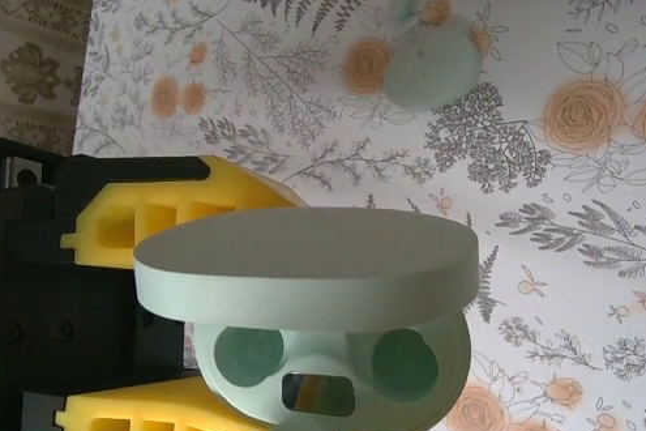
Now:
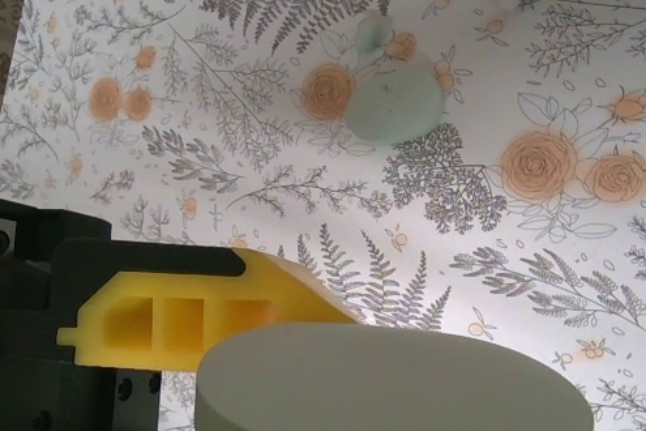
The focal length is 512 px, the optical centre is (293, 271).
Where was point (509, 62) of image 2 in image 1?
[547, 12]
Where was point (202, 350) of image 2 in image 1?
moved
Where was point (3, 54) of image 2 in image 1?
[77, 67]
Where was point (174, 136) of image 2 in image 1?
[227, 124]
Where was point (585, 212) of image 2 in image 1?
[635, 158]
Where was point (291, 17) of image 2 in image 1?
out of view
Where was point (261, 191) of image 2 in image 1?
[309, 168]
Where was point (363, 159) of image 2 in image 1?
[404, 128]
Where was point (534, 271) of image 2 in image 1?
[583, 223]
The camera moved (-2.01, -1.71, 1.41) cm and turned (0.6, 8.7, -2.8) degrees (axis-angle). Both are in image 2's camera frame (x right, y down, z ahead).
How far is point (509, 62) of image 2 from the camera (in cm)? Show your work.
In image 1: (547, 12)
Lens distortion: small
Without the rotation = (547, 12) rotated by (-0.6, -8.7, 2.8) degrees = (466, 44)
Parallax in x = 466 - 509 = -43 px
Pixels from centre = 466 - 293 = 173 px
Depth = (focal length × move right - pixels from centre × move ahead) / parallax = (512 × (-2.01) - 173 × 1.41) / (-43) = (-1029.12 - 243.93) / (-43) = -1273.05 / (-43) = 29.6 cm
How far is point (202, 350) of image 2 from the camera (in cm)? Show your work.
In image 1: it moved, so can't triangulate
Depth ≈ 10.3 cm
